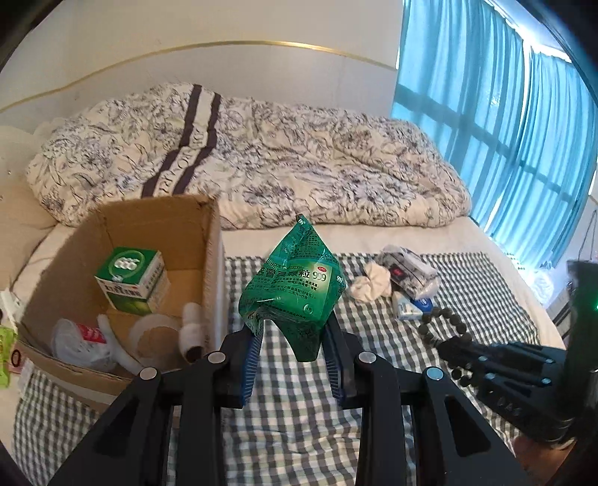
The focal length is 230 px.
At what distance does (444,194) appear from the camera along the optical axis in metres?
0.563

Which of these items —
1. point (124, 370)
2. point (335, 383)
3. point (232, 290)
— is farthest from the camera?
point (232, 290)

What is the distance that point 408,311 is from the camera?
343mm

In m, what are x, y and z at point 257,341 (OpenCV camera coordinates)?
(-0.015, 0.039, 0.099)

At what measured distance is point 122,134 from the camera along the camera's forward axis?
0.539 metres

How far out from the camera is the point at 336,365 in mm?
78

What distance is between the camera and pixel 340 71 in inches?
35.92

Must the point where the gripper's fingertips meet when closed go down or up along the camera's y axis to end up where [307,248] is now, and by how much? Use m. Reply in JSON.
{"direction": "up", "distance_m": 0.039}

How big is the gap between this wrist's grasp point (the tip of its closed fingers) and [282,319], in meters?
0.030

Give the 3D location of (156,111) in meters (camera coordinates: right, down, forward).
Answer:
(-0.449, -0.489, 0.565)

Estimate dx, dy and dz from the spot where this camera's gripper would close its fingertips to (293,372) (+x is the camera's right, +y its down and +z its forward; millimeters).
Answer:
(5, 116, 143)

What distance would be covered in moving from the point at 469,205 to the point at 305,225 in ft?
2.611

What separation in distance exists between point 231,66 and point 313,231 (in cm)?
122.3

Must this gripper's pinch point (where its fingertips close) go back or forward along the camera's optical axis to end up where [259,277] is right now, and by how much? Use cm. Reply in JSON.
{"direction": "back", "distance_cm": 2.4}

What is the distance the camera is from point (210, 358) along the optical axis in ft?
0.250

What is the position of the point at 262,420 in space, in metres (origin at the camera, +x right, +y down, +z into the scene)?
(-0.032, 0.191, 0.219)

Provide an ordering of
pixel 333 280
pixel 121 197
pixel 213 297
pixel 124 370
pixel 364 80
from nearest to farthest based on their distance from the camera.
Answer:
pixel 333 280
pixel 213 297
pixel 124 370
pixel 121 197
pixel 364 80

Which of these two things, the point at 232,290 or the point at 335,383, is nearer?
the point at 335,383

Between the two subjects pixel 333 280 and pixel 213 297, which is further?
pixel 213 297

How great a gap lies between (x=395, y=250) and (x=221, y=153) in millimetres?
600

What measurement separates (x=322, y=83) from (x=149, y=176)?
3.265 feet

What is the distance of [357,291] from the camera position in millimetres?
365

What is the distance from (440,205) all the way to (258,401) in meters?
0.665

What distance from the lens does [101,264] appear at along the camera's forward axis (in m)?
0.285

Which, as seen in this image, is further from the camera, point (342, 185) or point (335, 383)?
point (342, 185)

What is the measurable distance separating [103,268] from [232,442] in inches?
11.78

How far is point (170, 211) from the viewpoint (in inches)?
12.36
